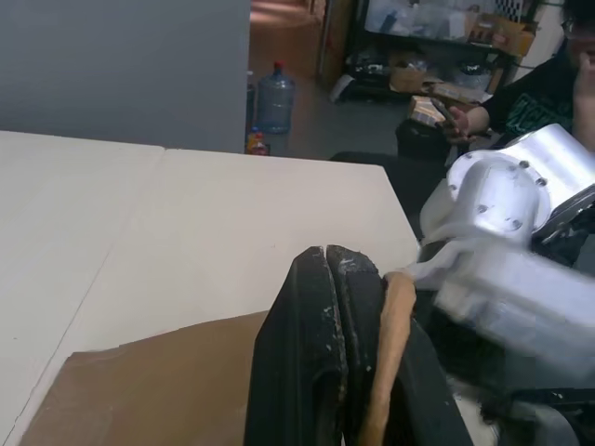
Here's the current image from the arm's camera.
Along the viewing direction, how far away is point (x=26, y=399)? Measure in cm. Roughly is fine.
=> 28 cm
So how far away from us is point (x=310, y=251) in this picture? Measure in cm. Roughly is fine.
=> 9 cm
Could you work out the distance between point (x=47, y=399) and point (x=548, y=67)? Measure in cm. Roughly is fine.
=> 118 cm
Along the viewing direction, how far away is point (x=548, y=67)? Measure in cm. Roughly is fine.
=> 93 cm
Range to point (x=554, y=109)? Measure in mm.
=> 901 mm
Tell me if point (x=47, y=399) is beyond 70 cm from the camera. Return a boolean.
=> false
